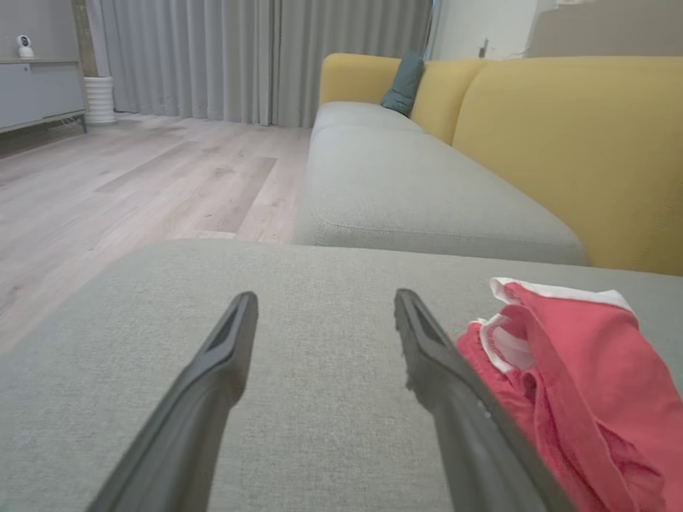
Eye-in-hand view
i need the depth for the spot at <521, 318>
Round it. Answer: 20 cm.
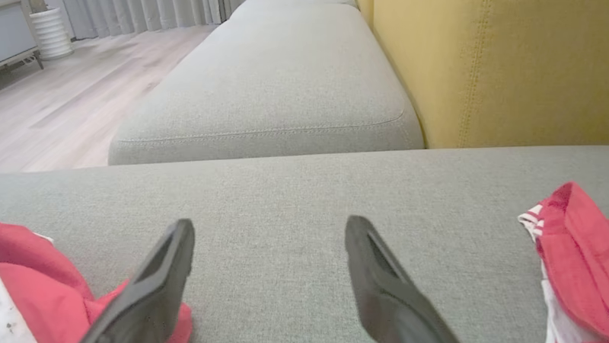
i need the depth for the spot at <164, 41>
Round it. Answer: 310 cm.
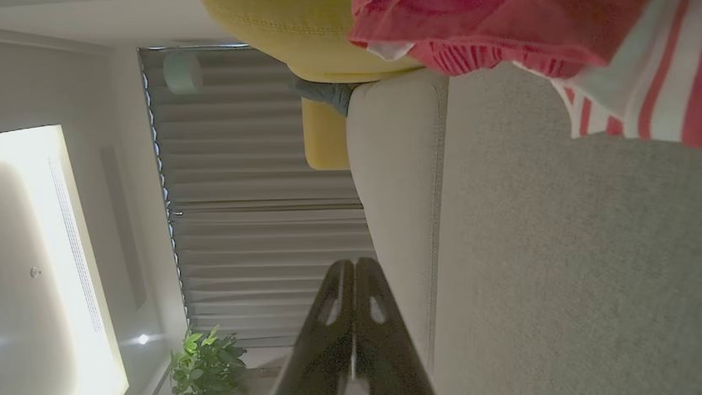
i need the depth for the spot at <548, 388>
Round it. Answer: 20 cm.
